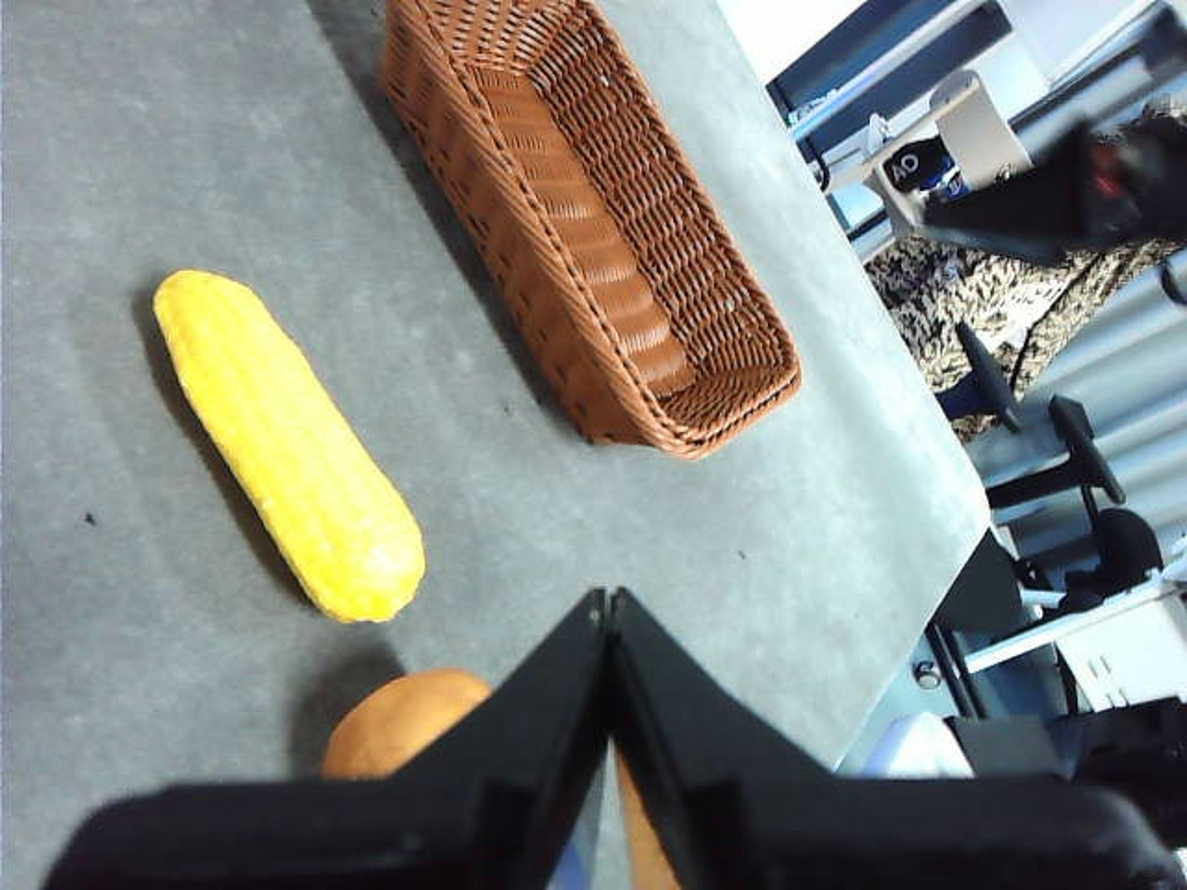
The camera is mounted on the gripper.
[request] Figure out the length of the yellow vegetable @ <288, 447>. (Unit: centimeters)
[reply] 13.5 cm.
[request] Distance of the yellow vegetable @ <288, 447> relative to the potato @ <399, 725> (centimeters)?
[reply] 9.4 cm.
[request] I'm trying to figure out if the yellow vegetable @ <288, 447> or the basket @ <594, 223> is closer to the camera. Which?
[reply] The yellow vegetable.
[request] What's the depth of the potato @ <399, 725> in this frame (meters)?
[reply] 0.241 m.
